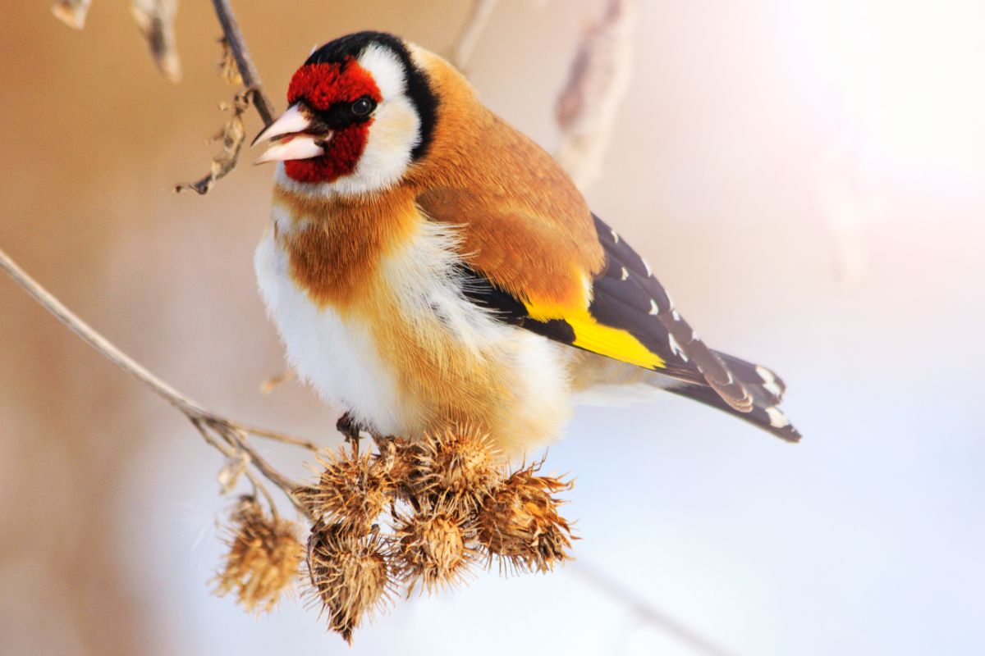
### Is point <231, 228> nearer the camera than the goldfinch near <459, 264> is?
nope

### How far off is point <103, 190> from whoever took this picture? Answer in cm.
30.9cm

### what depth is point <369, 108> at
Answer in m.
0.229m

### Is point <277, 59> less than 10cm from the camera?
nope

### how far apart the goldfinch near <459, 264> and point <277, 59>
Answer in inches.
3.4in

